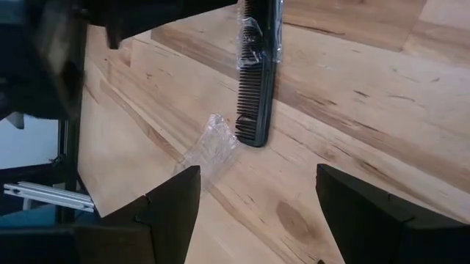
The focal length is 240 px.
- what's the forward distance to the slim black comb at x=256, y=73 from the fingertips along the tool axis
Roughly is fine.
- 7 cm
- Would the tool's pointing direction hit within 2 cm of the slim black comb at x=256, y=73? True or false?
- false
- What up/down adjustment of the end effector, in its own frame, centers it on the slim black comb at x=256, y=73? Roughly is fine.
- 4 cm up
